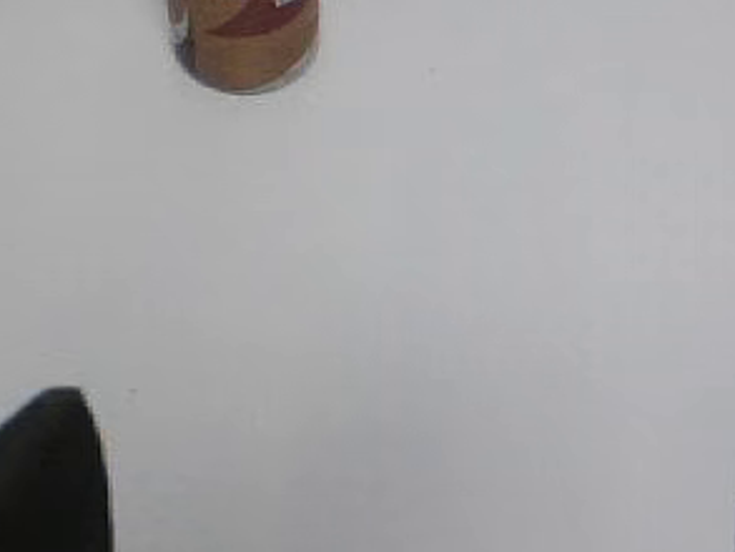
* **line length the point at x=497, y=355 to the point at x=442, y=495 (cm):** 5.2
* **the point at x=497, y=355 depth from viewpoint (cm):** 39.5
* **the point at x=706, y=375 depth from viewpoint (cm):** 39.1
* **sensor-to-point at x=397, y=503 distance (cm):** 36.7
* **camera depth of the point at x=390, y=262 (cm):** 41.6
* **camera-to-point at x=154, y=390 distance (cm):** 38.8
